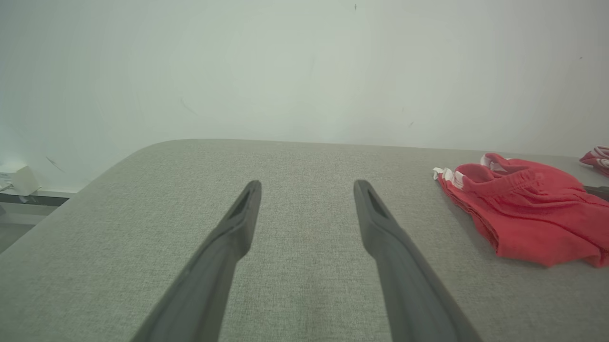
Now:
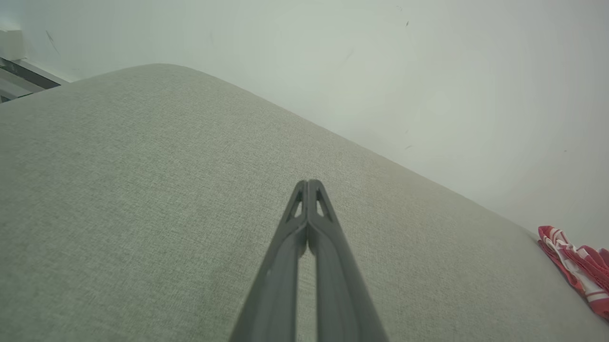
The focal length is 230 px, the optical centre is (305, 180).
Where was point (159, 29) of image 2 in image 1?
[135, 115]
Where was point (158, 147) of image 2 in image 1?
[146, 239]
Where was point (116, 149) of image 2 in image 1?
[106, 259]
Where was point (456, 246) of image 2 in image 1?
hidden
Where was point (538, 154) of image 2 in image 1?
[554, 72]
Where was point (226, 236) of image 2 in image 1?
[231, 315]
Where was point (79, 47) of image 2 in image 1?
[78, 159]
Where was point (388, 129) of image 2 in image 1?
[383, 115]
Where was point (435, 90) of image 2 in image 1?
[413, 57]
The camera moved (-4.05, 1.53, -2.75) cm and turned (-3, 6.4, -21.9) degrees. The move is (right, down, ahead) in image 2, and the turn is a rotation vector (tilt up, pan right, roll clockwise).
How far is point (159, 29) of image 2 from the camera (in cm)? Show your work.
In image 1: (135, 115)
Lens distortion: too large to triangulate
Depth ~ 55.5 cm
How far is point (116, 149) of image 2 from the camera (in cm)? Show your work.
In image 1: (106, 259)
Lens distortion: too large to triangulate
Depth ~ 21.3 cm
